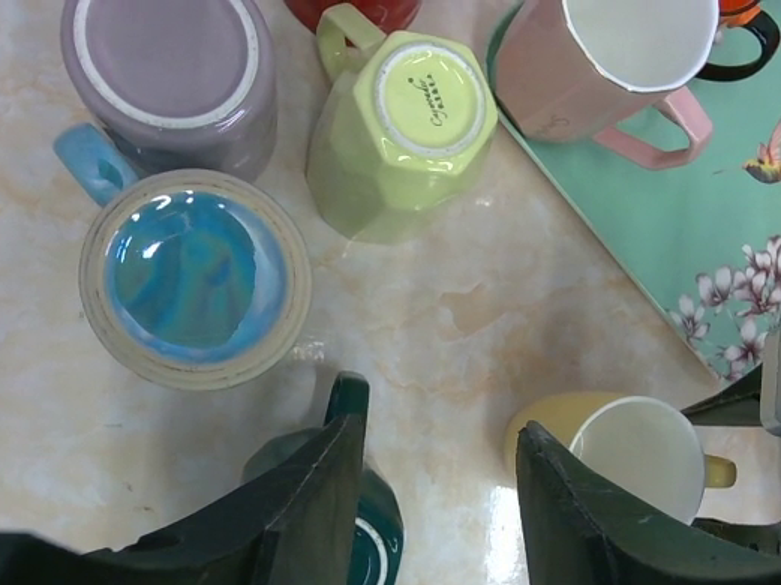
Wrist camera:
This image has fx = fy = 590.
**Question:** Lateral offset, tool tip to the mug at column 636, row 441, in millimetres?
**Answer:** Right: 104 millimetres

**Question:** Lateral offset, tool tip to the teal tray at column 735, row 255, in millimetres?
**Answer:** Right: 212 millimetres

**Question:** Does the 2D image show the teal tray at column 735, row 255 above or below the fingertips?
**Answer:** Above

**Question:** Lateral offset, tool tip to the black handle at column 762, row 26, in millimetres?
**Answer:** Right: 181 millimetres

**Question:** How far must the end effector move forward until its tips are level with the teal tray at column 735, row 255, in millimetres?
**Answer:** 244 millimetres

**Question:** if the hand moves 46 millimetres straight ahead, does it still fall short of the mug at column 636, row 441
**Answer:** Yes

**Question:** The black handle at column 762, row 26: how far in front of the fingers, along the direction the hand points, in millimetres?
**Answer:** 271 millimetres

